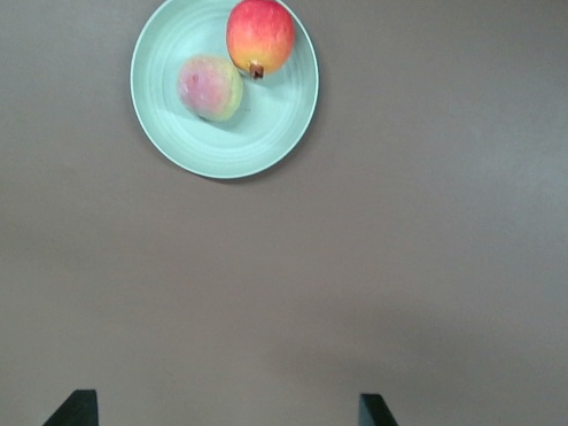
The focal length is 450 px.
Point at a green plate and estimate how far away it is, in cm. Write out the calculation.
Location: (238, 147)
Endpoints: (131, 79), (318, 79)
Apparent size = 318 - 131 = 187 px
True size ≈ 22.7 cm
Distance from the camera = focal length * true size / apparent size = 450 * 22.7 / 187 = 54.6 cm
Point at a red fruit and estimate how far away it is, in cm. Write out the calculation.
Location: (261, 29)
Endpoints: (226, 37), (294, 37)
Apparent size = 294 - 226 = 68 px
True size ≈ 7.4 cm
Distance from the camera = focal length * true size / apparent size = 450 * 7.4 / 68 = 49.0 cm
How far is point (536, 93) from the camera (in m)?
0.53
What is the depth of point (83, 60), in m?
0.56
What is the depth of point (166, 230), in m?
0.59
